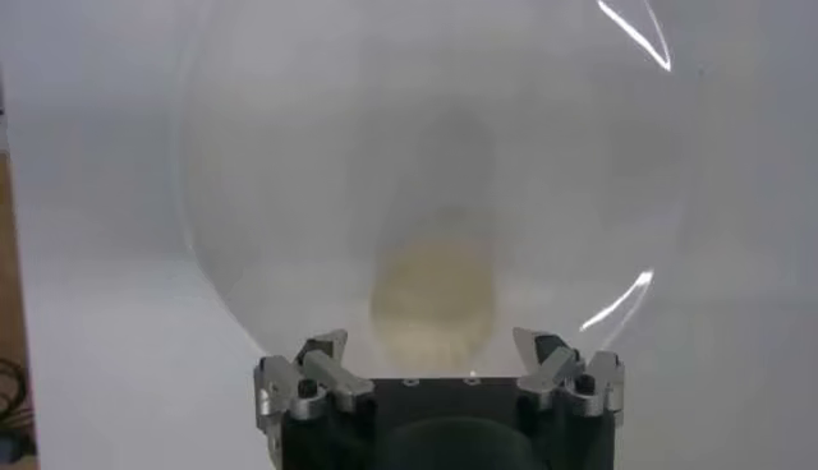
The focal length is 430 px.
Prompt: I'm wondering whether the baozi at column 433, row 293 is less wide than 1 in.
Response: no

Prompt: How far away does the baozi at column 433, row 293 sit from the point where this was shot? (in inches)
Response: Estimated at 10.9 in.

